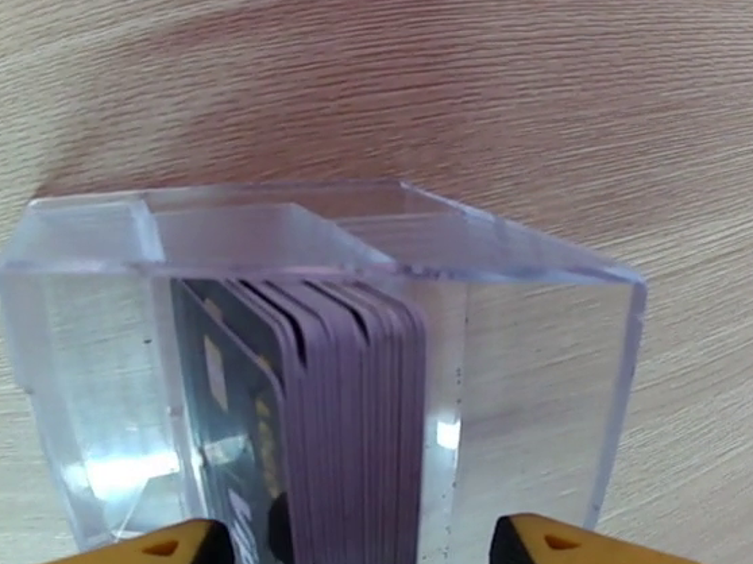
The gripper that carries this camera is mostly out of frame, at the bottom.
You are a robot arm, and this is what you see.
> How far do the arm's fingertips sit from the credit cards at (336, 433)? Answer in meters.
The gap is 0.036 m.
